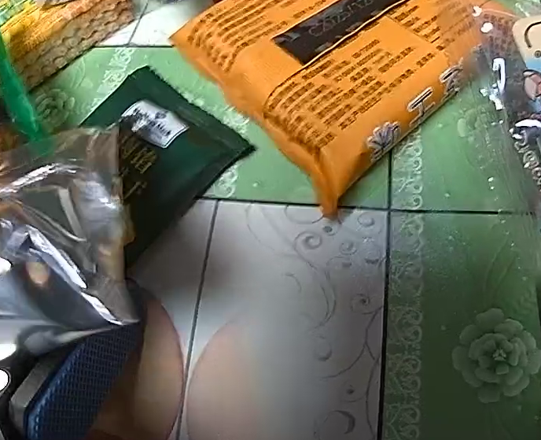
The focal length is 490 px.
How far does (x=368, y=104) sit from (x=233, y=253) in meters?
0.052

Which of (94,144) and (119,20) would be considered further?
(119,20)

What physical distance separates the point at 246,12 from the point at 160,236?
7.2cm

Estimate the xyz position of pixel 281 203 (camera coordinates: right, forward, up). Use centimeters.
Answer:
(0.3, 13.2, 0.4)

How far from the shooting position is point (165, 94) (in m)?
0.151

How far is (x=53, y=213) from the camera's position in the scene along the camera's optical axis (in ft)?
0.313

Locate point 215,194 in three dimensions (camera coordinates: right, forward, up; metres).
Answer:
(-0.015, 0.135, 0.007)

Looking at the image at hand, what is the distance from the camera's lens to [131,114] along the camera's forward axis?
148 mm

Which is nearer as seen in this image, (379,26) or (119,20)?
(379,26)

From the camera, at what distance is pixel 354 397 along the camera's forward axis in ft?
0.352

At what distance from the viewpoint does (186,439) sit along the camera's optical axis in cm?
10.8

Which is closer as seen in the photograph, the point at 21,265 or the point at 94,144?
the point at 21,265

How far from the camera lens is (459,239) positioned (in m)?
0.120

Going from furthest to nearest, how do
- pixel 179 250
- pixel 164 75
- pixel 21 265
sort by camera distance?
pixel 164 75
pixel 179 250
pixel 21 265

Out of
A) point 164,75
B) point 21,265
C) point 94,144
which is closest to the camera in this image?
point 21,265

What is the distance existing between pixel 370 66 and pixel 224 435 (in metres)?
0.102

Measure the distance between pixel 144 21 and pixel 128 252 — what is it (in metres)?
0.095

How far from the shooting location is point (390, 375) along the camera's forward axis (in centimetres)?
10.8

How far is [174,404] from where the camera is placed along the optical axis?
0.112 meters

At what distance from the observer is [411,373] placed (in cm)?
10.8

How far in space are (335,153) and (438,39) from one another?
4.9 centimetres

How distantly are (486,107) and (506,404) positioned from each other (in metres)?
0.089

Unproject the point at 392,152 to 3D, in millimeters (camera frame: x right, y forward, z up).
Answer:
(35, 134, 19)
